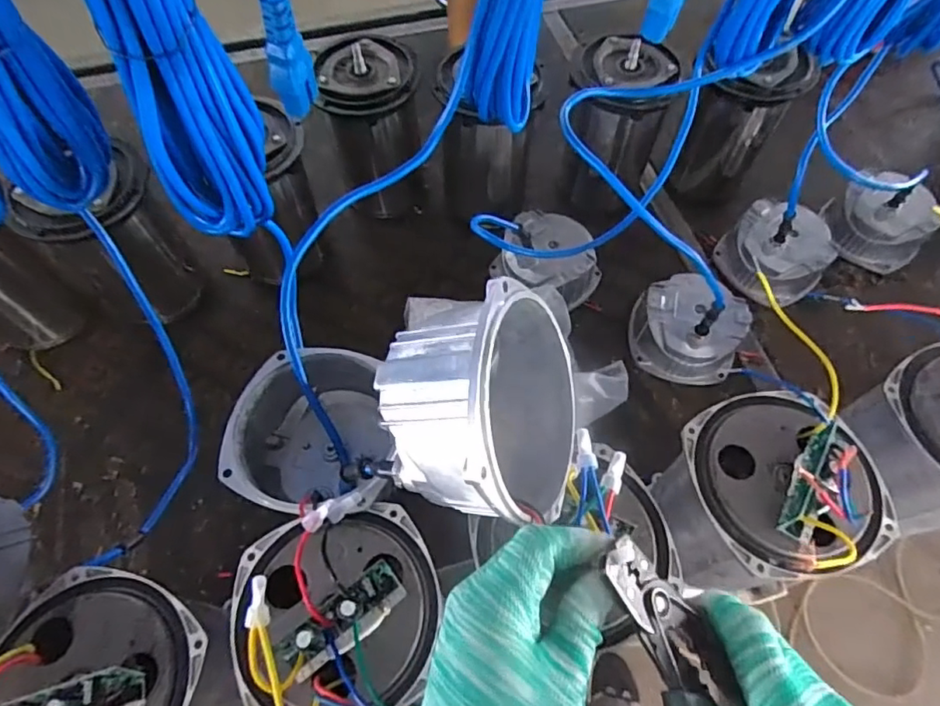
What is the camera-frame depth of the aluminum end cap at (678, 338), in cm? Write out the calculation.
Opposite edges: (628, 328), (750, 328)
Physical size across the view ≈ 15.3 cm
Size in pixels = 750 − 628 = 122 px
Focal length ≈ 550 px
Depth = focal length × physical size / size in pixels = 550 × 15.3 / 122 = 69.0 cm
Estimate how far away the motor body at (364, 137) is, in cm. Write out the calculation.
Opposite edges: (366, 34), (374, 218)
Physical size across the view ≈ 25.8 cm
Size in pixels = √((374 − 366)² + (218 − 34)²) = 184 px
Depth = focal length × physical size / size in pixels = 550 × 25.8 / 184 = 77.1 cm
